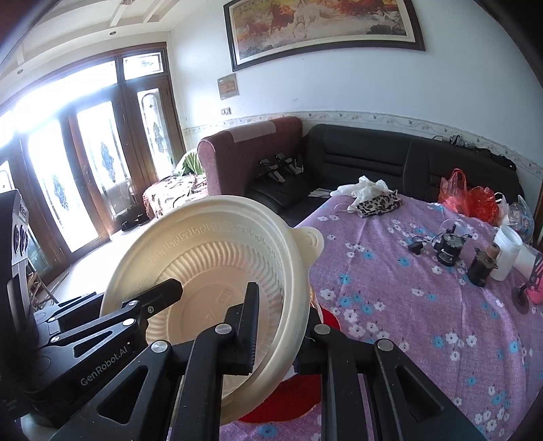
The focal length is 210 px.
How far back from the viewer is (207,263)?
0.538ft

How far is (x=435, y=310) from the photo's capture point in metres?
0.262

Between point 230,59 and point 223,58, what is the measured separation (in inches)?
5.68

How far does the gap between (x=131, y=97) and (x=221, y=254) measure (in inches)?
127.05

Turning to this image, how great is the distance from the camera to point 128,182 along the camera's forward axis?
2.435 meters

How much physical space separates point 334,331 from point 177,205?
1.955m

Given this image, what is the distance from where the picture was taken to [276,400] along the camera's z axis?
0.662 ft

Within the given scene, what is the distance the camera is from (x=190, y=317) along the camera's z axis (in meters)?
0.153

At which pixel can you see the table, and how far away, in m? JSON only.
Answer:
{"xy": [424, 305], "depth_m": 0.278}

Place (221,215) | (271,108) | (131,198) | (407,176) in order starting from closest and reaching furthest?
(221,215) < (407,176) < (271,108) < (131,198)

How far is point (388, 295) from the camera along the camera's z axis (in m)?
0.315

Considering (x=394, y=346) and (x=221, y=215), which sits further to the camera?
(x=221, y=215)

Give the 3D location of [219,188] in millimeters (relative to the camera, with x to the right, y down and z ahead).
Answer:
(-315, -296, 1309)

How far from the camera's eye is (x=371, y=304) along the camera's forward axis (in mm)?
313

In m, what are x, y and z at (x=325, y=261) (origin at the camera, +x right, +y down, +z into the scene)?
(0.117, 0.056, 0.411)

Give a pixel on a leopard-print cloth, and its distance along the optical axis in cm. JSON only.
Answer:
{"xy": [378, 205], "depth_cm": 53.5}

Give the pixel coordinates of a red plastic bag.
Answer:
(472, 196)

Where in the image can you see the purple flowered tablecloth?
(441, 339)

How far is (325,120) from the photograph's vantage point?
1600 millimetres

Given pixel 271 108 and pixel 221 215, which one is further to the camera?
pixel 271 108

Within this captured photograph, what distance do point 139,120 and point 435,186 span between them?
134.62 inches

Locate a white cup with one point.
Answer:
(507, 251)
